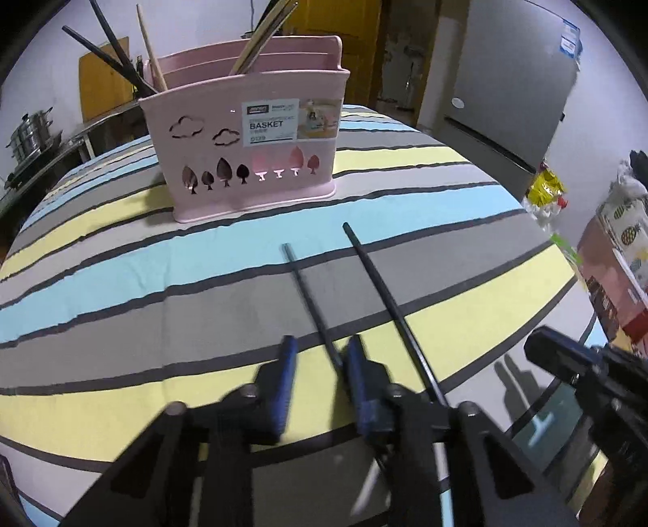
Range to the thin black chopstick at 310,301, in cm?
The depth is 14.2 cm.
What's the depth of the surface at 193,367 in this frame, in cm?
Around 11.2 cm.
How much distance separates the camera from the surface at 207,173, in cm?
About 16.0 cm.
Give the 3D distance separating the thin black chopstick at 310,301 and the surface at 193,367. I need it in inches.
Best guess: 2.9 in.
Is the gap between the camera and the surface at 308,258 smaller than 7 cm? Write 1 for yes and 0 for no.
0
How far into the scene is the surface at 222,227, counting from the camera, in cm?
It's about 17.1 cm away.
